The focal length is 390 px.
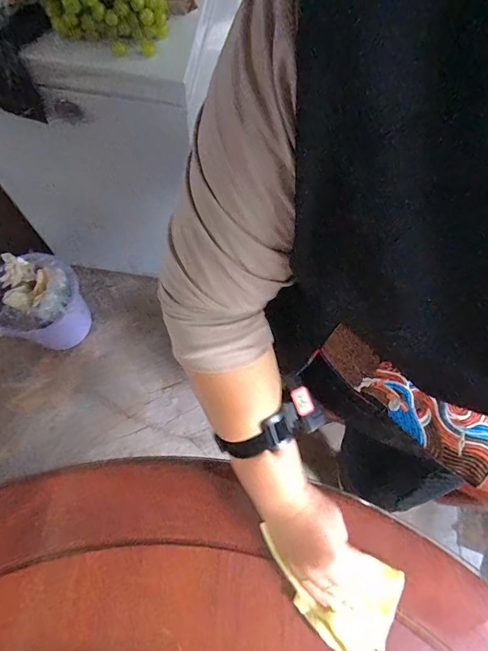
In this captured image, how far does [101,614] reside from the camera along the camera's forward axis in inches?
17.26

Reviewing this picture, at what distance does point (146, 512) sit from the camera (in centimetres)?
46.3

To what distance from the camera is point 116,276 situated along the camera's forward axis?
137.6cm

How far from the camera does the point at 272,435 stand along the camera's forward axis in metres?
0.391

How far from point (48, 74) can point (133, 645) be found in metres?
0.820

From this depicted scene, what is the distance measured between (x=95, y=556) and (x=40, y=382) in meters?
0.964

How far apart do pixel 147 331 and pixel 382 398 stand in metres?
1.064

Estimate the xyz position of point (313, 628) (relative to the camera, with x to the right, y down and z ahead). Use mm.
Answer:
(74, 326, 440)

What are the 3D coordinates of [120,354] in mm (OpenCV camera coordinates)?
(-405, 92, 1274)

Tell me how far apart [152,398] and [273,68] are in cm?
118.7

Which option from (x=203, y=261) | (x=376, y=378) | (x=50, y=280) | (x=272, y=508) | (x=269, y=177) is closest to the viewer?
(x=269, y=177)

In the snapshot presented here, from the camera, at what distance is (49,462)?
1194 mm

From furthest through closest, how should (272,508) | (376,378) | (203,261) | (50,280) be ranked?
(50,280)
(272,508)
(376,378)
(203,261)

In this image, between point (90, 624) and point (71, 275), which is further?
point (71, 275)

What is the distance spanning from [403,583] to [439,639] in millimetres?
69

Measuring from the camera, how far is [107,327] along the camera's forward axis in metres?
1.287

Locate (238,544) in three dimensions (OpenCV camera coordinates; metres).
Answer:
(-0.007, 0.252, 0.462)

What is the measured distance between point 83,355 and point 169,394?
308 mm

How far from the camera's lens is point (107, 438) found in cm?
122.9

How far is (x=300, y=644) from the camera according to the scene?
1.426 feet

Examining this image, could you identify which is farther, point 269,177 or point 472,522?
point 472,522

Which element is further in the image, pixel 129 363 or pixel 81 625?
pixel 129 363

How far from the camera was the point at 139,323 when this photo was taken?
130.6 cm
